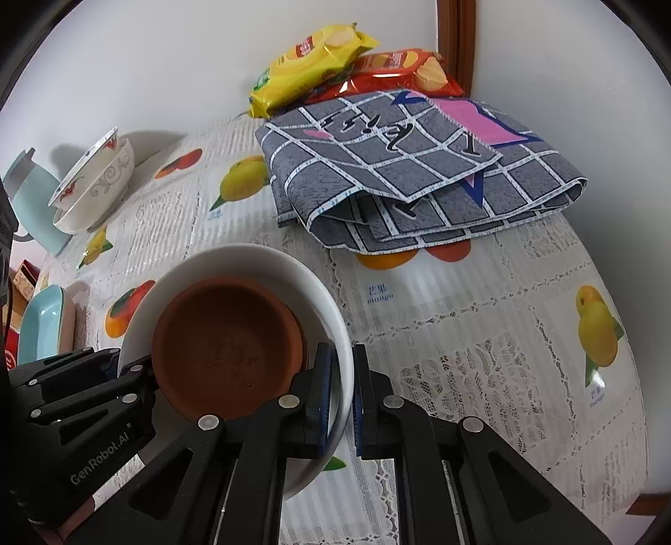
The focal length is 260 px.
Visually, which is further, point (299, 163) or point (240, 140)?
point (240, 140)

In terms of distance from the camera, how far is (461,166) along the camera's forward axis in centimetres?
16.5

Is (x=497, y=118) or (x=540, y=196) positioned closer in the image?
(x=540, y=196)

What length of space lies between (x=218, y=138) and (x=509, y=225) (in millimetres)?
386

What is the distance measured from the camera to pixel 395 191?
6.02 inches

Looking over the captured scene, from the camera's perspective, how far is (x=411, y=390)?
0.130 metres

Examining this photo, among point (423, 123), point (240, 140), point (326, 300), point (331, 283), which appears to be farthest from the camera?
point (240, 140)

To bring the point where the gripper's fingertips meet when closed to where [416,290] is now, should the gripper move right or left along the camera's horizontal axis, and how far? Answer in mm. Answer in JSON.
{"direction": "right", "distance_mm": 46}

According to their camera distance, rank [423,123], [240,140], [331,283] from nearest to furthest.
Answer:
[331,283], [423,123], [240,140]

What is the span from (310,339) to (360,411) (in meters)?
0.051

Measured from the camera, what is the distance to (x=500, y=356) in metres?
0.128

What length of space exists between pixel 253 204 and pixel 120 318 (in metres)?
0.170

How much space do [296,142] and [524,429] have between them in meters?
0.238

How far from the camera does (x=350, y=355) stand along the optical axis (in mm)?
89

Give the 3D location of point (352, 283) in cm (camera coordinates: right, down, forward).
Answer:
(0.7, -0.2, 16.6)

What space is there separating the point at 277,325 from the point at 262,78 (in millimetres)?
336

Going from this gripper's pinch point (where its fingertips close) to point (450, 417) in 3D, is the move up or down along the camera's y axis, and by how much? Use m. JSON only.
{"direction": "down", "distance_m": 0.035}

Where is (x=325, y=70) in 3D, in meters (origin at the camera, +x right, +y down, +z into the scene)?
(-0.019, -0.254, 0.226)

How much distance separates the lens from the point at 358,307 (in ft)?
0.520

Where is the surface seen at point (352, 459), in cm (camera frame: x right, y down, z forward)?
(0.6, 9.4, 11.7)

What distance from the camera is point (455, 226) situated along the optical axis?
6.18 inches

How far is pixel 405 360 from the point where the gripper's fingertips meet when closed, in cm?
3.7

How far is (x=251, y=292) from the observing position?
118 millimetres

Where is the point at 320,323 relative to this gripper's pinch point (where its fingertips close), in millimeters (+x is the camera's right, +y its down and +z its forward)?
(-10, -19, -14)

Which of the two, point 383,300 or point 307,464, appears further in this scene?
point 383,300

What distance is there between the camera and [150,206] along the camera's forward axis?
24.9 cm

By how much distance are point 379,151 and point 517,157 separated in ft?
0.409
